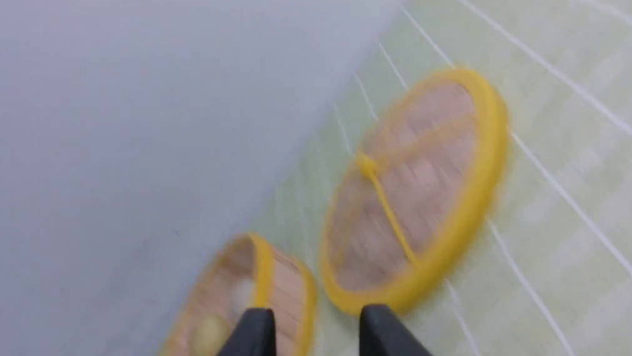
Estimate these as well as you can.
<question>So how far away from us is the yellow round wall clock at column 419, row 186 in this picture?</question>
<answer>17.1 inches</answer>
